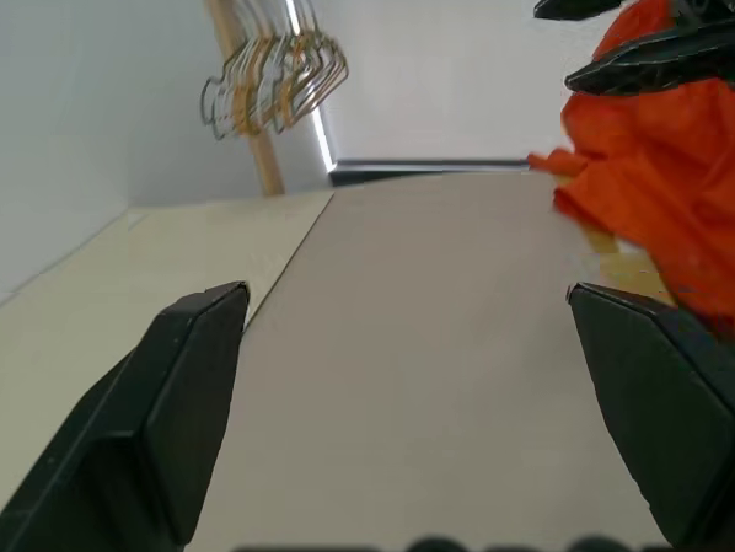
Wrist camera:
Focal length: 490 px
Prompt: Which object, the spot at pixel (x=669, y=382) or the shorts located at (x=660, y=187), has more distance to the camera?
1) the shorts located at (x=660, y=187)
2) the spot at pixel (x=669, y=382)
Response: 1) the shorts located at (x=660, y=187)

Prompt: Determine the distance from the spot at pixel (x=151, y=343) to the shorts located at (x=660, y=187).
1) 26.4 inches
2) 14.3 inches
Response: 1) 26.4 inches

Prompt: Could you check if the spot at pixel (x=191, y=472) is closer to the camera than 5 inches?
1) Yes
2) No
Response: 1) Yes

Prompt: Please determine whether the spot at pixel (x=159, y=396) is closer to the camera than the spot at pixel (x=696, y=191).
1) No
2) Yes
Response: 2) Yes

